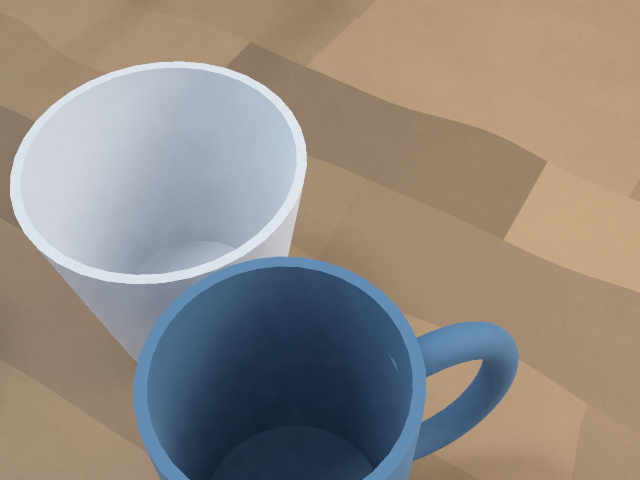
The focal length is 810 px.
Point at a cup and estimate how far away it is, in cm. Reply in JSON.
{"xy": [158, 186], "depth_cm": 30.0}
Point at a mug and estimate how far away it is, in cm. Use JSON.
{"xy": [303, 378], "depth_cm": 24.7}
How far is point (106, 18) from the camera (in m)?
0.411
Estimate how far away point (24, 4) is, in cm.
41.8
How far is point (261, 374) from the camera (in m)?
0.242
